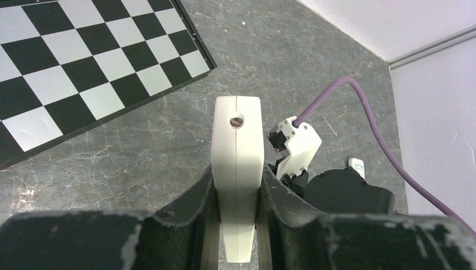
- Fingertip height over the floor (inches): 9
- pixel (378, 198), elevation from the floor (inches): 10
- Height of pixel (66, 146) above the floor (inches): 0
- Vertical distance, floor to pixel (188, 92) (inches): 0
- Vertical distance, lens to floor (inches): 14
